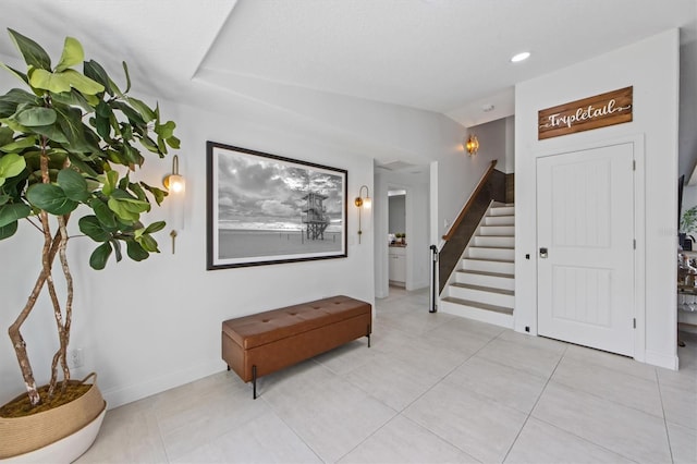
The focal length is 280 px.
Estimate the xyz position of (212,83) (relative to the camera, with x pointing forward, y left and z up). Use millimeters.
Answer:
(2135, 1021, 1120)

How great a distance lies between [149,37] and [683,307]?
5.50 m

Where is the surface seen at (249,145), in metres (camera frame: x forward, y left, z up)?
(2.86, 0.99, 0.87)

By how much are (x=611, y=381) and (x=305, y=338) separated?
265 cm

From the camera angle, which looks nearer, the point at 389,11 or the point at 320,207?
the point at 389,11

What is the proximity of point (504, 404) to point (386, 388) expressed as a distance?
2.91 ft

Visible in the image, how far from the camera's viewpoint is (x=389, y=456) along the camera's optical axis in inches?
64.9

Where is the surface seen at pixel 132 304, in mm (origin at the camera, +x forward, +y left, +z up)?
(2236, 1705, -571)

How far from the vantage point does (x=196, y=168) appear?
100 inches

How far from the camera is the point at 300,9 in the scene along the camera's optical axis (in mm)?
1771

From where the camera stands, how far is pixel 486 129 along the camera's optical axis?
6.06 metres

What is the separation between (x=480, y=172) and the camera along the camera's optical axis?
581 centimetres

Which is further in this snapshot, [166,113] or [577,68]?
[577,68]

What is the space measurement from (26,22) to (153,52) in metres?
0.56

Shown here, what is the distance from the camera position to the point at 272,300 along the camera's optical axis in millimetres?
3037

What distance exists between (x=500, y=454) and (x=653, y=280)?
2.42 meters

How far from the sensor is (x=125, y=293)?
7.25 ft

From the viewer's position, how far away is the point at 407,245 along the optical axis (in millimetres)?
6090

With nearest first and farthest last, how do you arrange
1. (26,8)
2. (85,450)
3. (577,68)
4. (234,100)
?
(26,8) < (85,450) < (234,100) < (577,68)

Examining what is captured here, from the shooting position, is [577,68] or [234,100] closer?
[234,100]

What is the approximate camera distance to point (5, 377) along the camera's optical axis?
1800 millimetres

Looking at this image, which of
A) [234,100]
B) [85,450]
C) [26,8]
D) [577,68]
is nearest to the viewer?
[26,8]

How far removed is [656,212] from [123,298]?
4.73 m
